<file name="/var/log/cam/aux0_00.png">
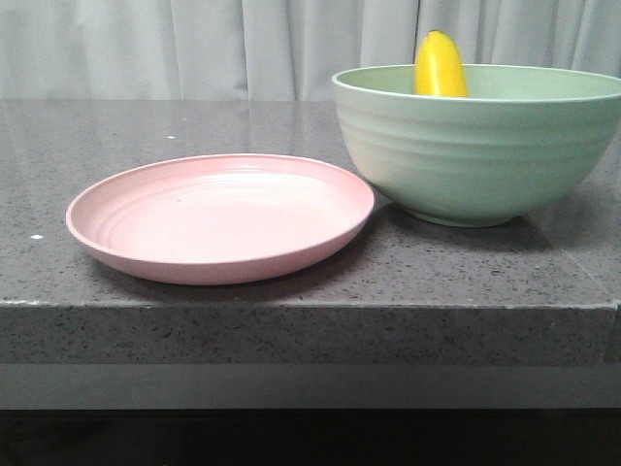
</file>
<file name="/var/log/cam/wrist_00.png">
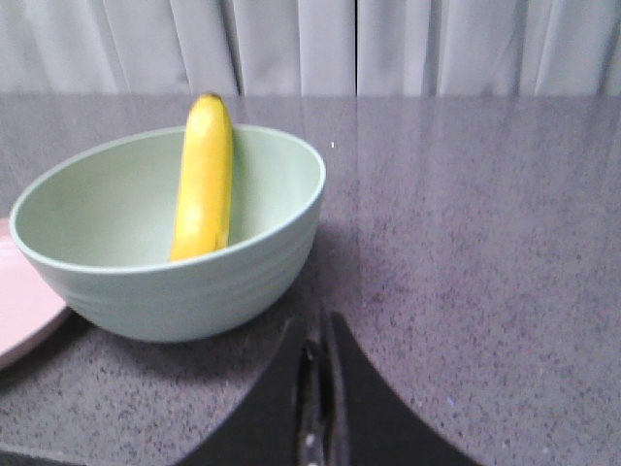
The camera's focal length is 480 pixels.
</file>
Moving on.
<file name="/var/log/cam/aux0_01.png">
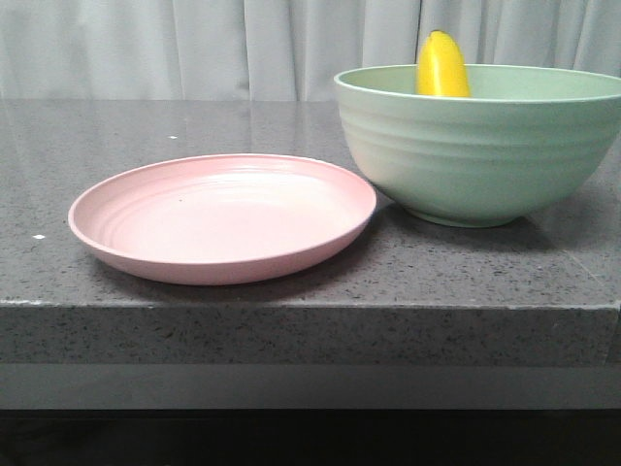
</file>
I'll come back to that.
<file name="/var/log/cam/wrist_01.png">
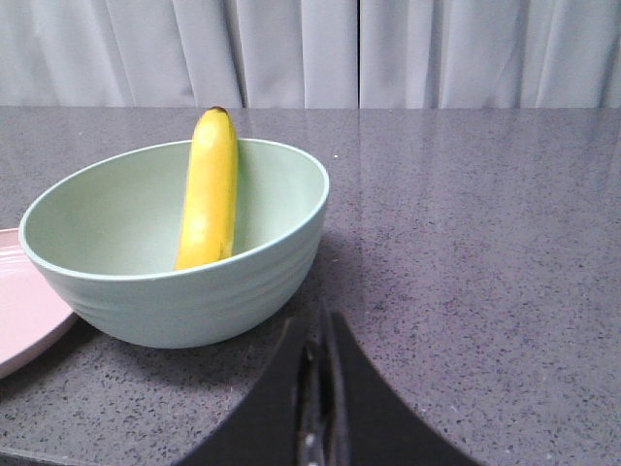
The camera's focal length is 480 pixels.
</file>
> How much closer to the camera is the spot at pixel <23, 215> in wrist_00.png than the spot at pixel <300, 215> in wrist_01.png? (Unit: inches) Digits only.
2.8
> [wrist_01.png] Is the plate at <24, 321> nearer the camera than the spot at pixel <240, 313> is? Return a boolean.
false
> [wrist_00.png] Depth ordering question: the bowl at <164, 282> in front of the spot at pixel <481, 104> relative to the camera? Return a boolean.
true
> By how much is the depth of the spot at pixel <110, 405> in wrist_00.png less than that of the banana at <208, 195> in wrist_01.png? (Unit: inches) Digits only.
2.6
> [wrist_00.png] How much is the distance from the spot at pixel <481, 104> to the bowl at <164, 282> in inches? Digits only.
23.4
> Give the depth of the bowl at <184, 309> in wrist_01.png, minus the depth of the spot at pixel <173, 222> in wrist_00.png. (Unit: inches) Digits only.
-5.9
